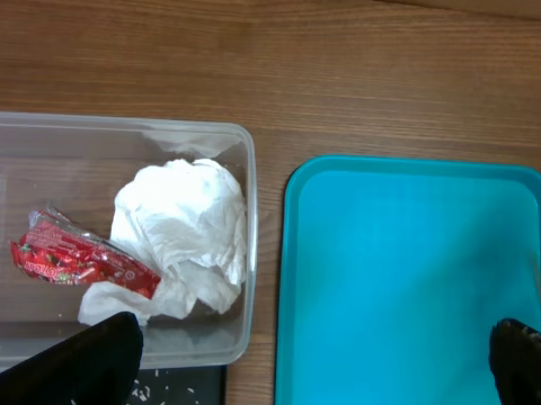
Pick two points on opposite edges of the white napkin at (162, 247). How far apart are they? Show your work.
Actual span ≈ 13.9 cm
Opposite edges: (162, 167), (162, 314)
Span in pixels = 314 − 167 = 147 px
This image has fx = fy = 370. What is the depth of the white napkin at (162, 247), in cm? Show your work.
Distance from the camera = focal length × actual span / span in pixels = 370 × 13.9 / 147 = 35.0 cm
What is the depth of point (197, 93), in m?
0.388
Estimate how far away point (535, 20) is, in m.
0.458
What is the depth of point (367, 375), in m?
0.371
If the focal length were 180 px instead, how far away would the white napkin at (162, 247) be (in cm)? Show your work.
Distance from the camera = focal length × actual span / span in pixels = 180 × 13.9 / 147 = 17.0 cm
